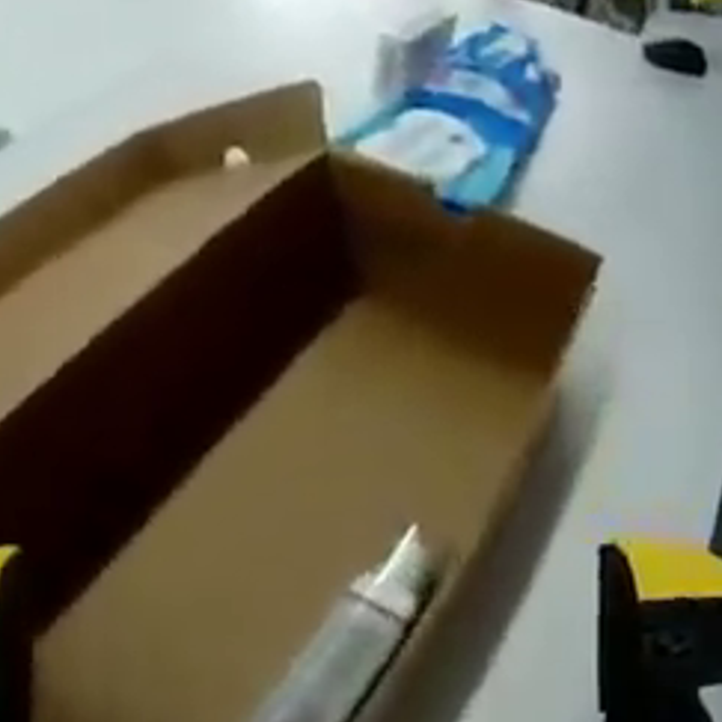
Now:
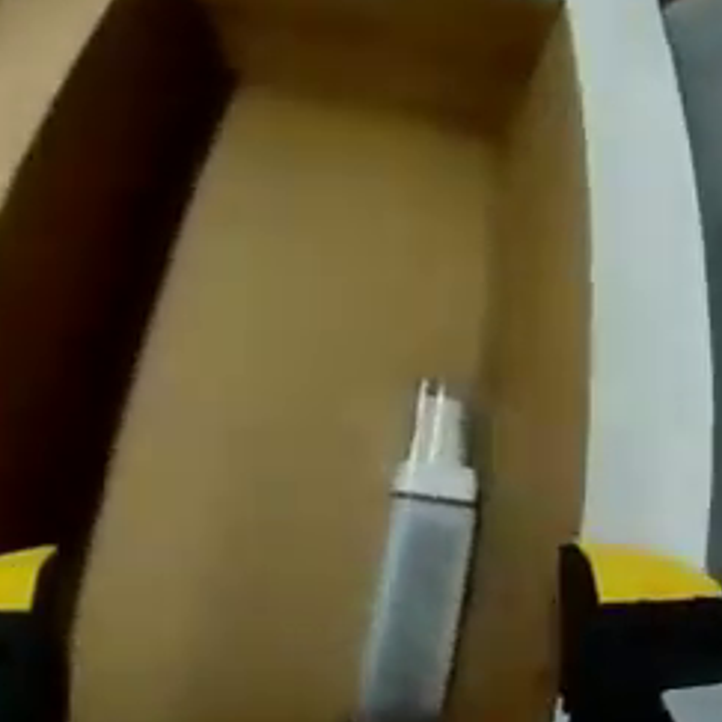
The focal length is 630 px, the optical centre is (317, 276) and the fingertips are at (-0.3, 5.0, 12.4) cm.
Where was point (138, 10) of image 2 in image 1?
[276, 215]
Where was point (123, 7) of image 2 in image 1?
[262, 210]
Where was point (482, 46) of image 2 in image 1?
[536, 290]
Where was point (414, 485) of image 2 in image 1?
[371, 594]
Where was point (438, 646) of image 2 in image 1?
[328, 718]
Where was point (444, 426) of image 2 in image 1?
[407, 561]
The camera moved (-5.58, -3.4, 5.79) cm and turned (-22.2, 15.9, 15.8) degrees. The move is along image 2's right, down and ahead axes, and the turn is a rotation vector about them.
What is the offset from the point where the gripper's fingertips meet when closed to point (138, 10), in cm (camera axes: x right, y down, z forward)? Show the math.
Same point in image 1: (276, 215)
Lens distortion: too large to triangulate
Depth by eye ~ 19.8 cm
Right of the camera ~ -6.2 cm
Down from the camera ~ -9.2 cm
From the fingertips = (right, down, depth) - fingertips = (-6.2, -9.2, 19.8) - (-0.3, 5.0, 12.4) = (-5.9, -14.2, 7.4) cm
Between the fingers? no
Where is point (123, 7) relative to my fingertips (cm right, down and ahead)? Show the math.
Same point in image 1: (262, 210)
Lens distortion: too large to triangulate
Depth by eye ~ 18.8 cm
Right of the camera ~ -6.4 cm
Down from the camera ~ -8.9 cm
From the fingertips = (right, down, depth) - fingertips = (-6.4, -8.9, 18.8) - (-0.3, 5.0, 12.4) = (-6.1, -13.9, 6.4) cm
Between the fingers? no
